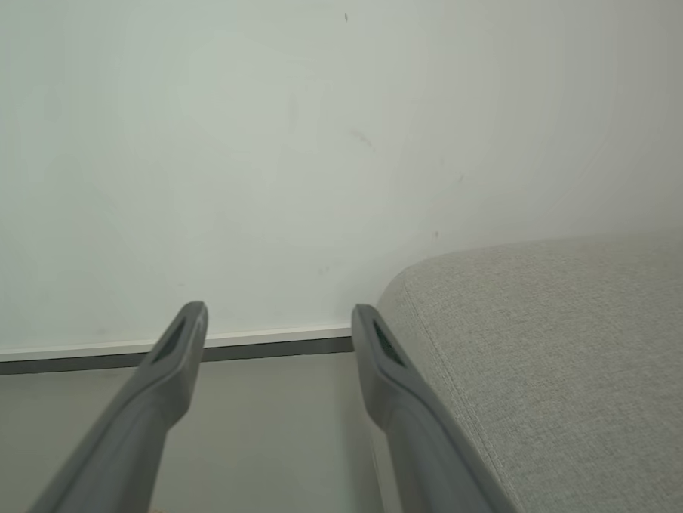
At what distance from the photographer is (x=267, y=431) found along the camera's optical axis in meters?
0.61

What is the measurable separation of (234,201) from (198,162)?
8.3 centimetres

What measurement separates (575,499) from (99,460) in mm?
237

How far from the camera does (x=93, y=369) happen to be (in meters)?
0.73

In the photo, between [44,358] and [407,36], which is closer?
[407,36]

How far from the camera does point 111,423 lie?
2.38 inches

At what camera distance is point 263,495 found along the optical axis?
51.2 cm

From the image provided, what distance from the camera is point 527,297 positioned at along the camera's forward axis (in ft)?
1.11

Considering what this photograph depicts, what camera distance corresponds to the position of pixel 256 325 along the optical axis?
2.418ft

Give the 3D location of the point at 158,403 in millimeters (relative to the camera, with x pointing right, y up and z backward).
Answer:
(-39, -31, -70)

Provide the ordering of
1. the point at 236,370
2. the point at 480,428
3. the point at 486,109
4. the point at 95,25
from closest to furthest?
the point at 480,428 < the point at 95,25 < the point at 486,109 < the point at 236,370

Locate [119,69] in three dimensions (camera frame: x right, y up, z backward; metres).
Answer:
(-0.324, 0.276, -0.509)

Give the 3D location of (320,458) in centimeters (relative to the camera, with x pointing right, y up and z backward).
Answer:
(-3.5, -32.8, -57.1)

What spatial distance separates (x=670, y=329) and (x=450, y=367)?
0.15 m

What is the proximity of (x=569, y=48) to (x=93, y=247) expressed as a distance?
0.82m

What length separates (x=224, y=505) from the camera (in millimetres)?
494

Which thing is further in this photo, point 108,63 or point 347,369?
point 347,369

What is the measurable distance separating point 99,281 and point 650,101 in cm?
97.2

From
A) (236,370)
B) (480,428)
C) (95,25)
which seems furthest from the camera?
(236,370)

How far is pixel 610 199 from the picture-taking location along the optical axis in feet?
2.29

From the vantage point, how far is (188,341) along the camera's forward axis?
0.08 m

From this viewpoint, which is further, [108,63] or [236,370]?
[236,370]

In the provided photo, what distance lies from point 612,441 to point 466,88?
0.51m
